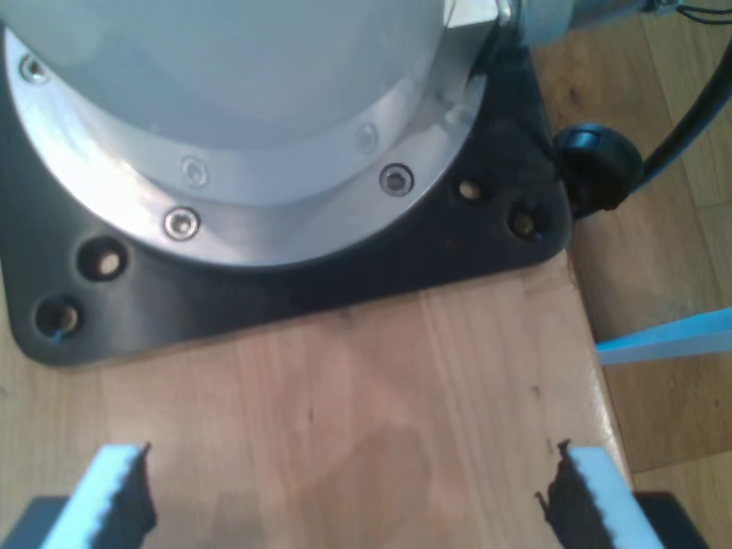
Q1. Find the depth of the black arm base plate near (287, 287). Reply in plain English.
A1. The distance from the camera to the black arm base plate near (287, 287) is 168mm.

Q2. How much distance separates the camera from the wooden desk near (379, 379)? Reply in plain English.
A2. The camera's distance to the wooden desk near (379, 379) comes out to 184mm.

Q3. How far does the wooden desk near (379, 379) sit from the black arm base plate near (287, 287)? Reply in plain English.
A3. Measured point to point, the black arm base plate near (287, 287) and the wooden desk near (379, 379) are 37mm apart.

